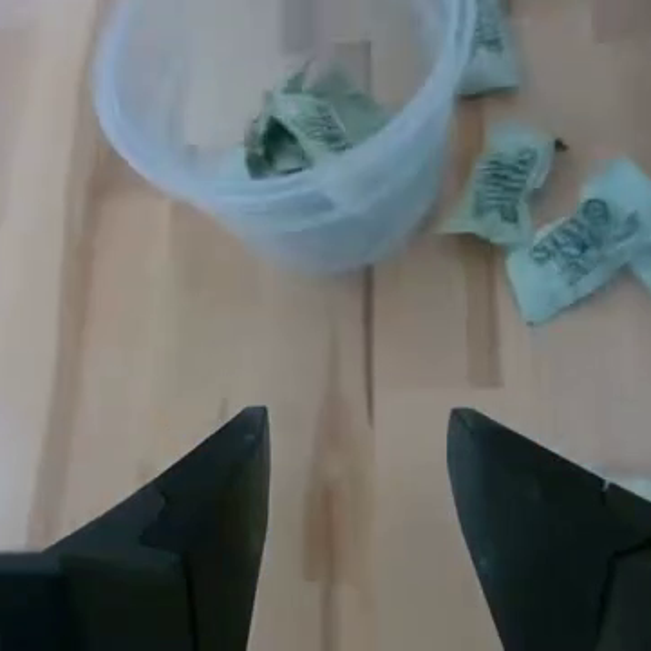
Operator: If a tool sits on the right side of the green packet at pixel (512, 165) in the camera's view and pushes it sideways, will the green packet at pixel (512, 165) move away from the gripper?
Robot: no
Operator: Taking min over x of the image's centre point and the green packet at pixel (512, 165), which would be picked, the centre or the object?
Robot: the centre
